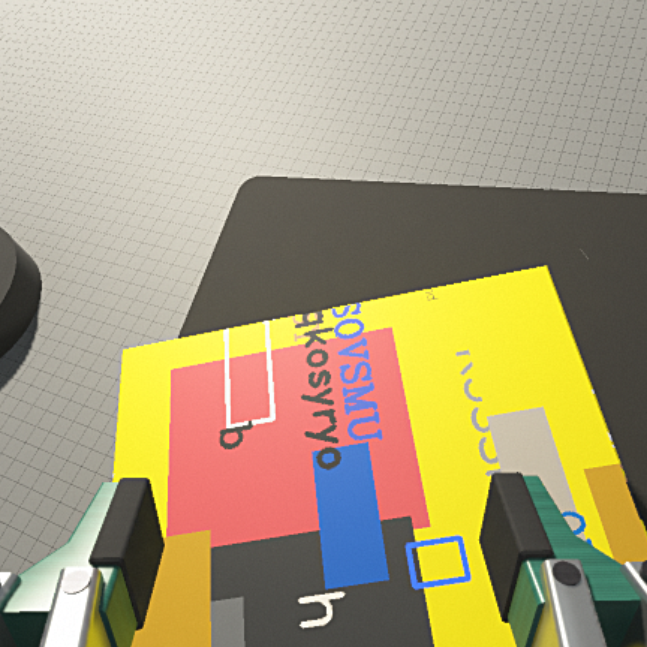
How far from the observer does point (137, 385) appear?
21.6 centimetres

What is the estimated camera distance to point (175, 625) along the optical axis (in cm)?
16.9

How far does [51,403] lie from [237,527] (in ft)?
0.572

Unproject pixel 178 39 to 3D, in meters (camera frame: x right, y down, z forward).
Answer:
(-0.110, -0.215, 0.466)

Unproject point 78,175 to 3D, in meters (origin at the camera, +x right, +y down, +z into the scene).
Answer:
(-0.163, -0.097, 0.404)

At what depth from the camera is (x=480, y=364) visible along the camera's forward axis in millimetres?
194

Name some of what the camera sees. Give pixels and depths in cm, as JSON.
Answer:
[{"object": "box", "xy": [355, 533], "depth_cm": 17.3}]

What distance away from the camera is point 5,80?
48.4 centimetres

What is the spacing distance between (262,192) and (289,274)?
0.066m

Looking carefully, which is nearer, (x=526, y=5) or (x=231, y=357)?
(x=231, y=357)

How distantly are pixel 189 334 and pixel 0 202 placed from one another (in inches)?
7.55

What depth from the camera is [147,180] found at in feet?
1.273

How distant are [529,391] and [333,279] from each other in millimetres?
148

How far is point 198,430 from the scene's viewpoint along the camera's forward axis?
201 mm

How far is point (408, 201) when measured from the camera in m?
0.333

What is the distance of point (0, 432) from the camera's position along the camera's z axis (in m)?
0.307
